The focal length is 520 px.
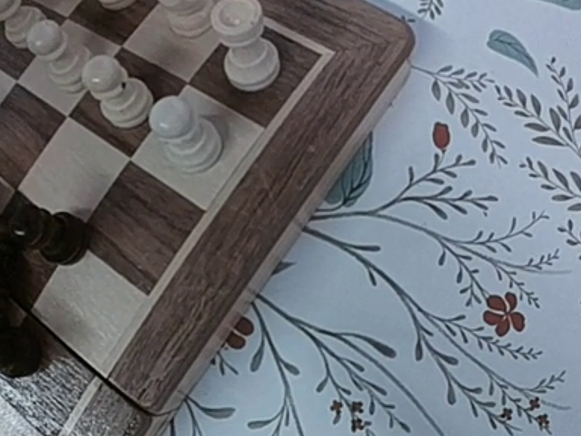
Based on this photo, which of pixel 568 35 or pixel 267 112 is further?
pixel 568 35

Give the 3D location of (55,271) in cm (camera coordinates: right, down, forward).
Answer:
(-7.2, 1.6, 14.7)

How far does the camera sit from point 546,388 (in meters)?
0.148

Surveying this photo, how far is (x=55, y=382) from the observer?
5.48 inches

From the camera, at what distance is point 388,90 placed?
0.156 meters

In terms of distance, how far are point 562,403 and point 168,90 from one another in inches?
6.43

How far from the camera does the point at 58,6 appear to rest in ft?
0.565

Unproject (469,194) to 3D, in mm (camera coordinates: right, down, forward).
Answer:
(60, -8, 166)

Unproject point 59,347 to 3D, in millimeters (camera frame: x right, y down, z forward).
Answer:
(-70, 38, 141)

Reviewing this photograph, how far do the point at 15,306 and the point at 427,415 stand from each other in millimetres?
135

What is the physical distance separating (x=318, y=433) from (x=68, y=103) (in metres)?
0.136

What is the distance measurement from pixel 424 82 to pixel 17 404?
17.5 centimetres

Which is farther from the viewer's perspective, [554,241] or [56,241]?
[554,241]

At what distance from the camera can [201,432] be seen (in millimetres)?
157

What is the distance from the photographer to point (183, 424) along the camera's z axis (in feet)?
0.517

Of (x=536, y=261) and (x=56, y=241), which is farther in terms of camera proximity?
(x=536, y=261)

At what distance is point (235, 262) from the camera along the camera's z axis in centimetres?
14.2

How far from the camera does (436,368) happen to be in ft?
0.505

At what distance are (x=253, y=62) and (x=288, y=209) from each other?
43 mm

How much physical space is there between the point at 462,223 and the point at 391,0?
0.090m

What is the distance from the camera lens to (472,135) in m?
0.170
